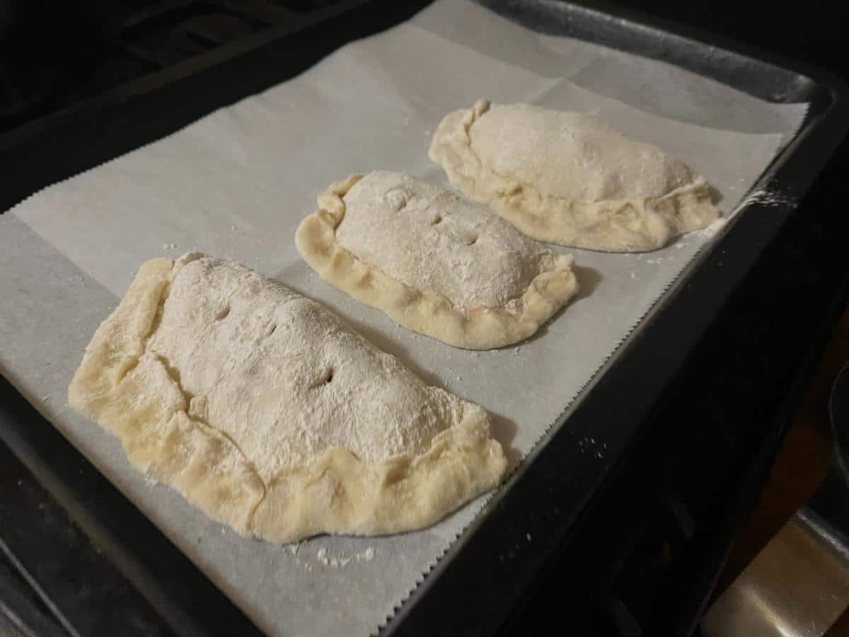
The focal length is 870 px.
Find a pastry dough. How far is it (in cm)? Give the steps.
Position in the image: (275, 408)
Endpoints: (95, 336), (485, 489)
Size in the image = sqrt((485 - 95)^2 + (489 - 336)^2) = 419 px
Real size: about 15.5 cm
Depth = focal length * real size / size in the image = 870 * 15.5 / 419 = 32.2 cm
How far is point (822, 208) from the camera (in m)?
0.42
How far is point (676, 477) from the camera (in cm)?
30.9
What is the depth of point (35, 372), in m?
0.34
